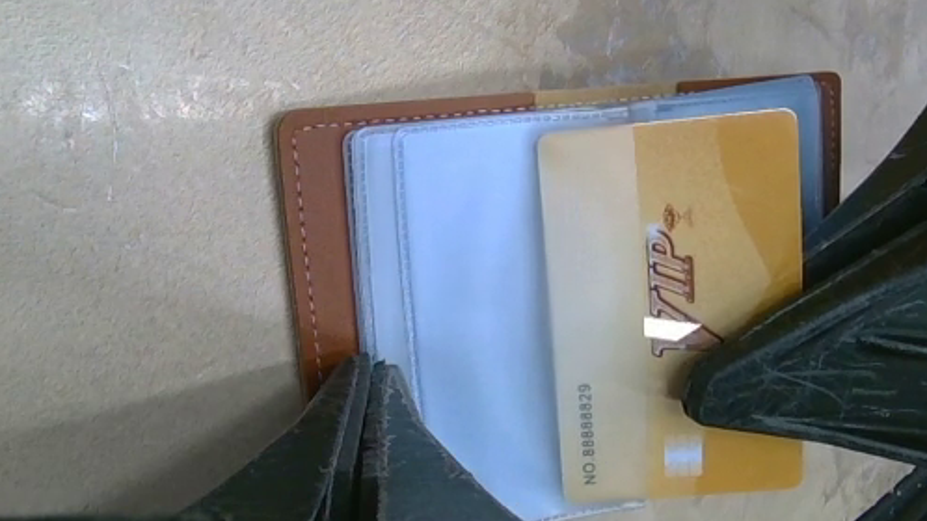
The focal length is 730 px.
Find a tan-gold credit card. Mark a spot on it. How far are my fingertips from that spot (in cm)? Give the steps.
Where the fingertips would meet: pixel (368, 379), depth ≈ 14.8 cm
Tan-gold credit card: pixel (671, 216), depth ≈ 14.9 cm
Ahead = object depth - fingertip depth = 14.9 - 14.8 = 0.1 cm
Right of the fingertips ≈ 6.2 cm
Down from the fingertips ≈ -3.3 cm
Distance = sqrt(ahead^2 + right^2 + down^2) = sqrt(0.1^2 + 6.2^2 + (-3.3)^2) = 7.0 cm
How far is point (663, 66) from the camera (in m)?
0.214
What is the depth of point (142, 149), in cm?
12.2
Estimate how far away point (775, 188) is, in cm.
14.7
